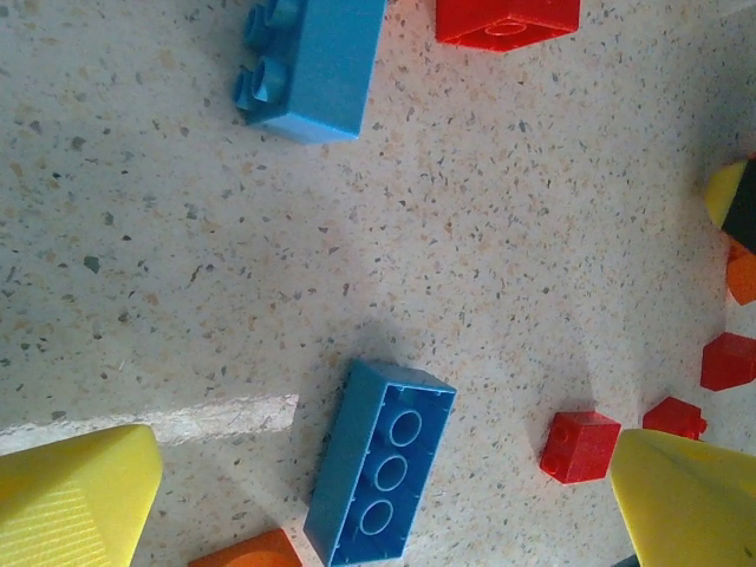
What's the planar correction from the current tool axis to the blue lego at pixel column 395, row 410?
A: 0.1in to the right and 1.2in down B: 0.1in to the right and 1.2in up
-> A
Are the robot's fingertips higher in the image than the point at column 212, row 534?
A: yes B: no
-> A
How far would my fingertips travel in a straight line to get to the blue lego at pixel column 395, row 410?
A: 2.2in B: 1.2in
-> A
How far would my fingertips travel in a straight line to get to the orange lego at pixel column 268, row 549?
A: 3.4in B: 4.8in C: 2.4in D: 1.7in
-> A
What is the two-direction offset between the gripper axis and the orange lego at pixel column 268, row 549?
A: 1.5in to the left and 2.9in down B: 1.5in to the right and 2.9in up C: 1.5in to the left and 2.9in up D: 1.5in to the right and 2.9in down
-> A
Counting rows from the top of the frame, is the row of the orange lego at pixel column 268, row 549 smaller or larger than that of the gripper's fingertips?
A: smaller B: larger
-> B
